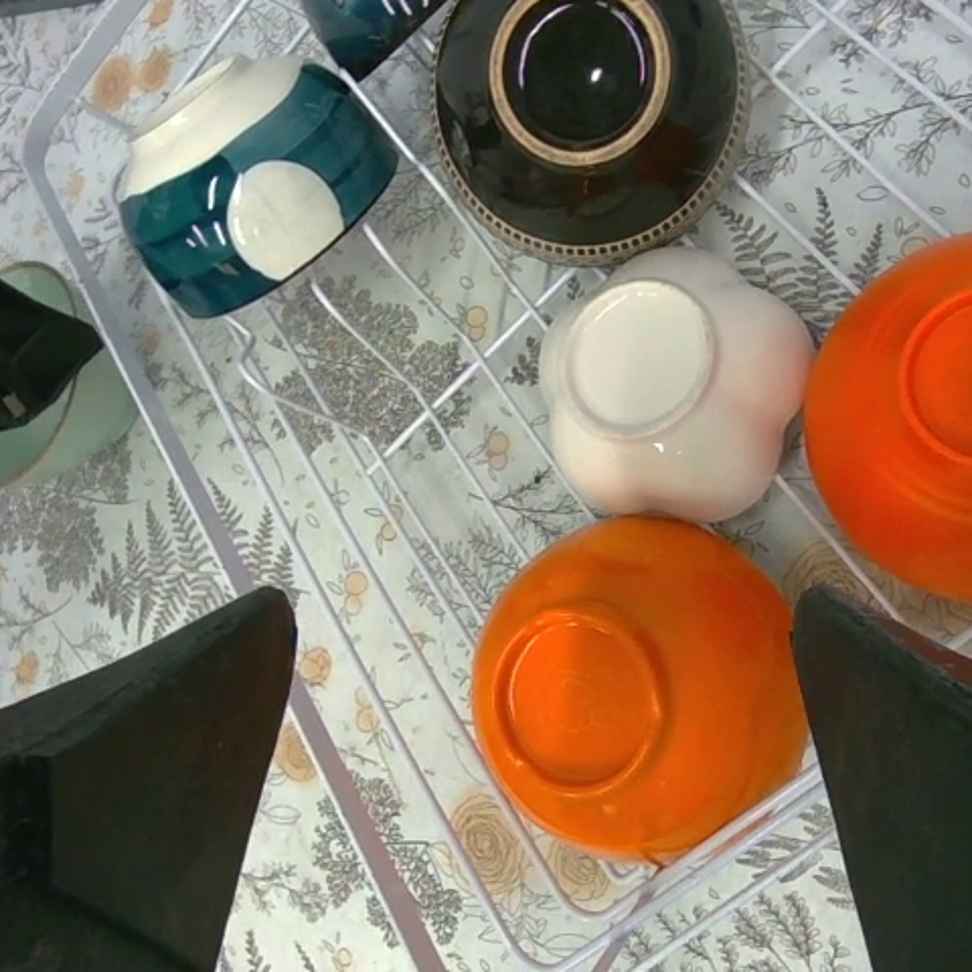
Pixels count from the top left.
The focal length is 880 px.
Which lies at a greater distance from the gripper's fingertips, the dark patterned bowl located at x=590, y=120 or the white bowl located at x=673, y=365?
The dark patterned bowl.
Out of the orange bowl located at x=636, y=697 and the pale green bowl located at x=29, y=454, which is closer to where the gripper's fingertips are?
The orange bowl.
